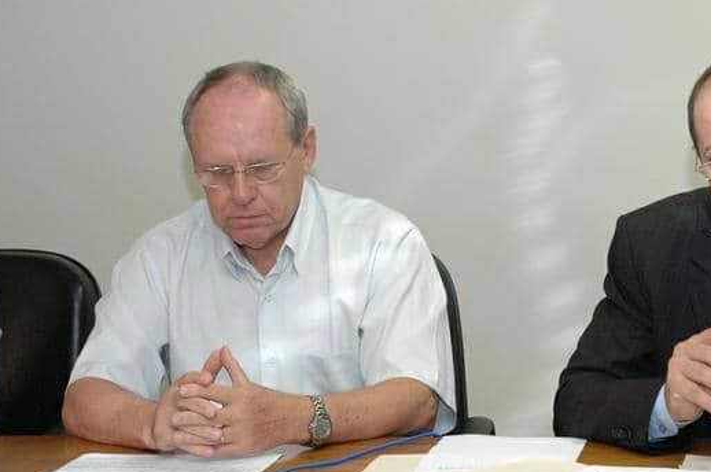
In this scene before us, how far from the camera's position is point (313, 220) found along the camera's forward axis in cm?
303

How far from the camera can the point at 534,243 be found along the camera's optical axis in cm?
376

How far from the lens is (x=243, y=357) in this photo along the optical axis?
3010 mm

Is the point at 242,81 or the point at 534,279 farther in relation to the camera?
the point at 534,279

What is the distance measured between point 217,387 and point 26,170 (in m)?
1.71

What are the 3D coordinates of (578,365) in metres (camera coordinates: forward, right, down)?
(2.74, 0.42, 0.24)

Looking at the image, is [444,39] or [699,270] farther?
[444,39]

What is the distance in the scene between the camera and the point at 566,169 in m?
3.71

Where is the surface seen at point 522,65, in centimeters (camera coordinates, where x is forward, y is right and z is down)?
(369, 42, -43)

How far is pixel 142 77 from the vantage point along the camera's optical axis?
393 centimetres

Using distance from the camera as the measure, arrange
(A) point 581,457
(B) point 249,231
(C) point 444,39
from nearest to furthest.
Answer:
1. (A) point 581,457
2. (B) point 249,231
3. (C) point 444,39

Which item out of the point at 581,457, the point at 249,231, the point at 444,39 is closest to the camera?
the point at 581,457

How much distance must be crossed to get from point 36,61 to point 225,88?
1.26 metres

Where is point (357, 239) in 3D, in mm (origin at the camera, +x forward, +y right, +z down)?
(3016, 4, 7)

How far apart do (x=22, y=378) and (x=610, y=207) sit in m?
1.50

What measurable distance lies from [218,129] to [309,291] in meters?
0.39

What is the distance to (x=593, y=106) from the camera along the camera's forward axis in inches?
144

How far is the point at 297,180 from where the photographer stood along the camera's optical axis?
9.71 ft

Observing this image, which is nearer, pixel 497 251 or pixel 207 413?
pixel 207 413

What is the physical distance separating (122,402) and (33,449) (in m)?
0.18

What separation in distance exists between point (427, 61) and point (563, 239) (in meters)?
0.58

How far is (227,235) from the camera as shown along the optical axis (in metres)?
3.05

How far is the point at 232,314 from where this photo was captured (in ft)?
9.93
